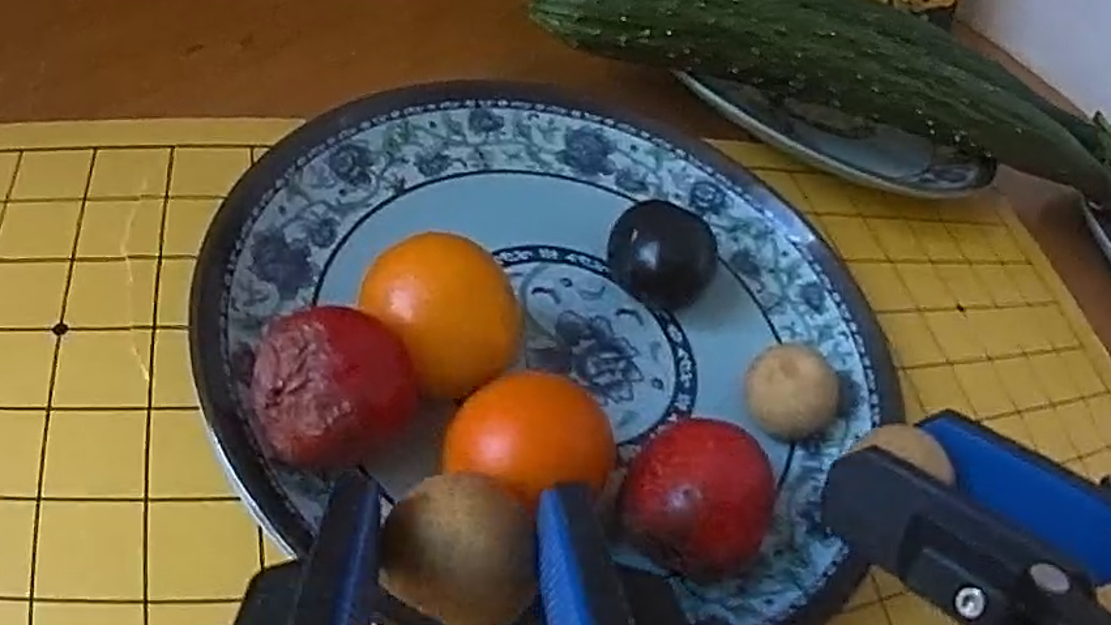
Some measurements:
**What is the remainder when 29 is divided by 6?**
Five

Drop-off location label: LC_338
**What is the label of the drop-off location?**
The drop-off location is labelled LC_338.

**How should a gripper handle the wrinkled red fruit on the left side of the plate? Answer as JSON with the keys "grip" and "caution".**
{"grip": "gentle, on opposite sides", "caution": "avoid squeezing hard, as the wrinkled skin may be soft"}

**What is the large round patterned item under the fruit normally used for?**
Serving or holding food

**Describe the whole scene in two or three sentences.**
A patterned plate holding several round, colourful fruits sits on a yellow board marked with a black grid. Black and blue gripper jaws reach in from the bottom and right edges, each near a brownish round item. A long green vegetable lies near another plate in the upper right.

